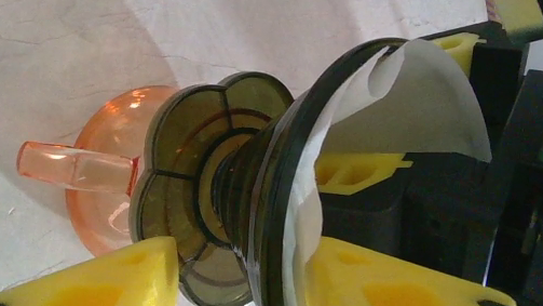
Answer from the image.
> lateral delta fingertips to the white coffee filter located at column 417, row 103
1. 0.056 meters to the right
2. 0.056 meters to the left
1. 0.056 meters to the right
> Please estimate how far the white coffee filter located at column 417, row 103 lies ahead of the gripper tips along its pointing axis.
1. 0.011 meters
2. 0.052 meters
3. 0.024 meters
2. 0.052 meters
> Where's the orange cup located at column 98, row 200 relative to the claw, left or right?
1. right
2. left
2. left
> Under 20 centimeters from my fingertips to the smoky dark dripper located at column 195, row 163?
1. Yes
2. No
1. Yes
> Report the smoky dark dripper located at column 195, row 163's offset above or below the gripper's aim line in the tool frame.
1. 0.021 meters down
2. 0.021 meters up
1. 0.021 meters down
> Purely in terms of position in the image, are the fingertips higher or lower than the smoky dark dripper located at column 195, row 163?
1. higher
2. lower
2. lower
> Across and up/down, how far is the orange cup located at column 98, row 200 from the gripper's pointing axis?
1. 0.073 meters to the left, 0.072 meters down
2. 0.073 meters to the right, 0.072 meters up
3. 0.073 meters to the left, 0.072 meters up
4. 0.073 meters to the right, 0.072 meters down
1. 0.073 meters to the left, 0.072 meters down
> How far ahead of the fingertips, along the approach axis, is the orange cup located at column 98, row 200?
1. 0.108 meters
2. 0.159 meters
1. 0.108 meters
